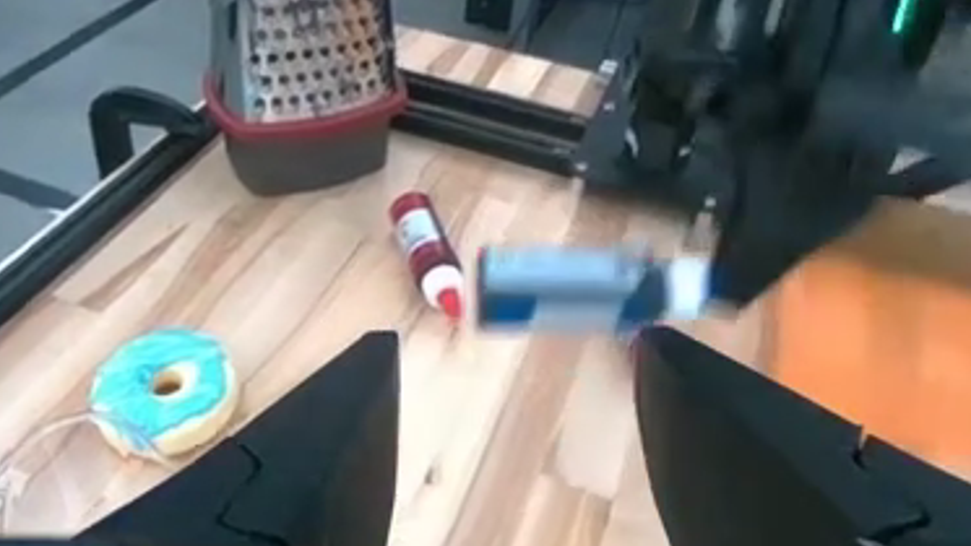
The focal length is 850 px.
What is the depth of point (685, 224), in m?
0.705
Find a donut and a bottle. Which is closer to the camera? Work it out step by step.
Donut: pixel (165, 386), depth ≈ 50.1 cm
Bottle: pixel (430, 256), depth ≈ 60.0 cm
Comparison: 50.1 < 60.0
Answer: donut
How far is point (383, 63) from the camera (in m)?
0.665
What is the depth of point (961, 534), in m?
0.058
